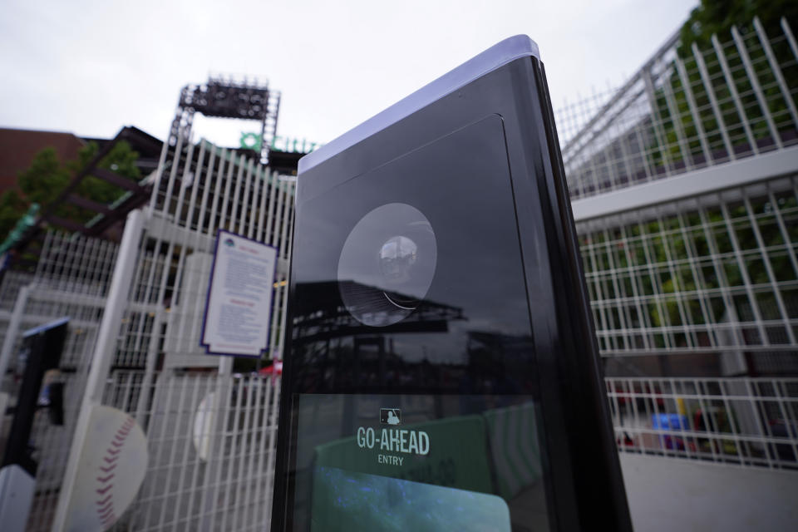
* **the circular camera lens range from camera (millimeters):** 383
* **point (328, 445) range from camera (millimeters):** 380
* **the white kiosk edge trim at (428, 95) → the circular camera lens at (387, 264) length (millimeters):** 163
* **estimated 3D distance, point (328, 445) to point (369, 256) (millimeters):** 181
* **point (382, 405)–point (362, 259) distance (millimeters):** 137
* **range to the white kiosk edge trim (millimeters):** 380
